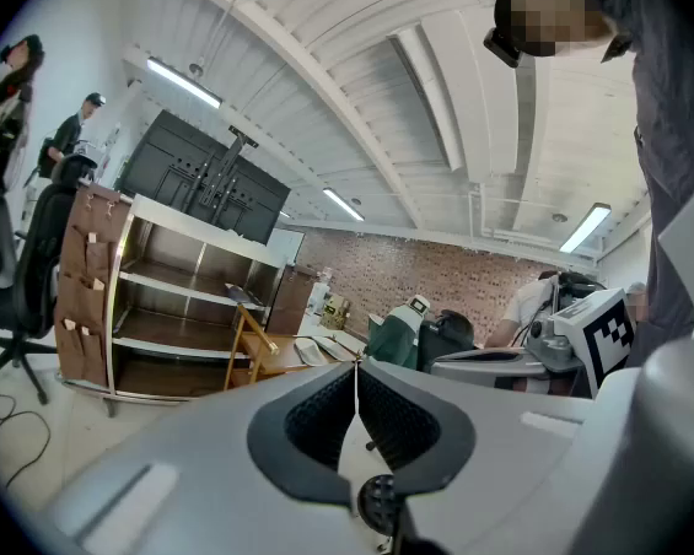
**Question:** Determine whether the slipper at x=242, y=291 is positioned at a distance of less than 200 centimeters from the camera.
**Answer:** yes

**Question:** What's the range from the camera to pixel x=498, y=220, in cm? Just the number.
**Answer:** 261.6

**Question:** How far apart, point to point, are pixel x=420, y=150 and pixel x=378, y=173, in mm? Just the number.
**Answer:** 943

